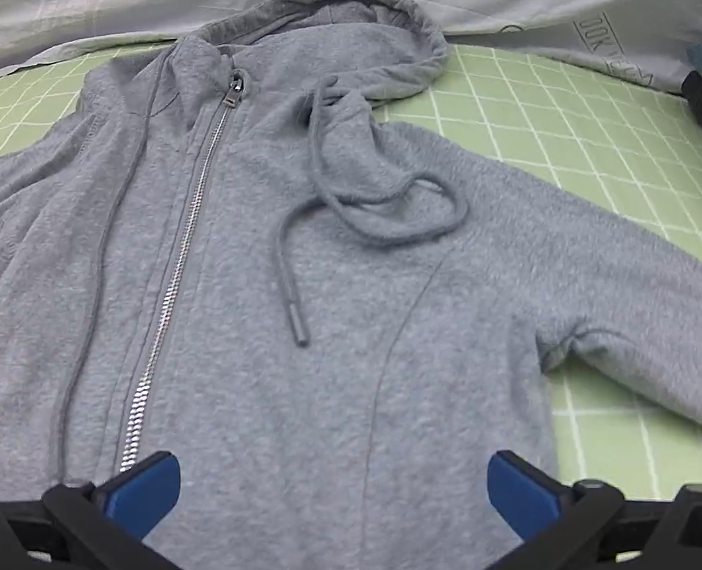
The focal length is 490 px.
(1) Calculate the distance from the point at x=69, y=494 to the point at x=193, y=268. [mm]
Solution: About 166 millimetres
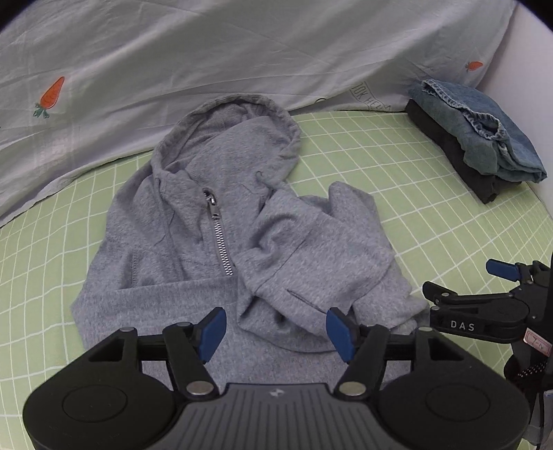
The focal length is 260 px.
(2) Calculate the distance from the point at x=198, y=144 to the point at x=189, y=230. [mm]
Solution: About 180 millimetres
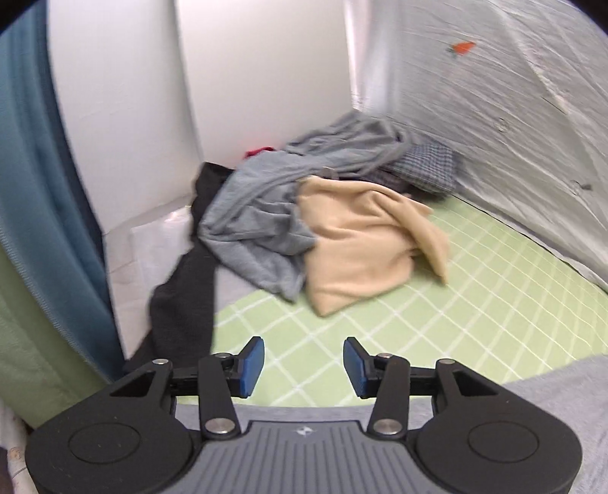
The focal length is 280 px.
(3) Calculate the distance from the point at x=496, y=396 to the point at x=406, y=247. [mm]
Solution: About 303 millimetres
